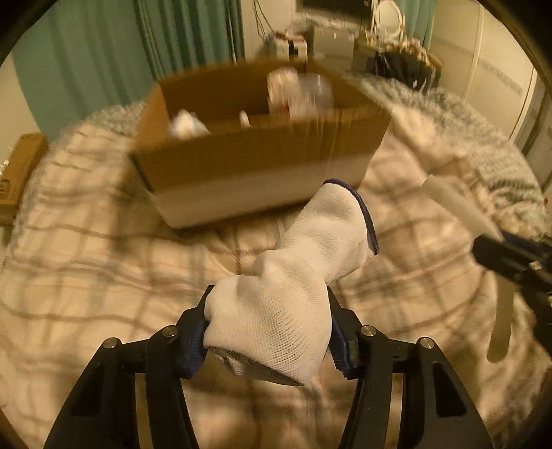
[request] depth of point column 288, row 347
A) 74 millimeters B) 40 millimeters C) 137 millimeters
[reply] A) 74 millimeters
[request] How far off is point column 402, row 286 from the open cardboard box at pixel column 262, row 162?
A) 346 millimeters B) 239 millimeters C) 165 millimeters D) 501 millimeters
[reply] C) 165 millimeters
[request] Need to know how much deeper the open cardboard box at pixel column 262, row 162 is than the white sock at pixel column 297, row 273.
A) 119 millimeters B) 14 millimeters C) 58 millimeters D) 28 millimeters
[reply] C) 58 millimeters
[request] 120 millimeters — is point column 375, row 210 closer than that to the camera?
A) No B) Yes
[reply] A) No
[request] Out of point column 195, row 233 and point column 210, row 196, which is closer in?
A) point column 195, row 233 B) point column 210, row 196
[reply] B) point column 210, row 196
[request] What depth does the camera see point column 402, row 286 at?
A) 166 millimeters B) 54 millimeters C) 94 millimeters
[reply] A) 166 millimeters
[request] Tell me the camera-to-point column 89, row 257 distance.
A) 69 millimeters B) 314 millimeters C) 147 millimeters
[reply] C) 147 millimeters
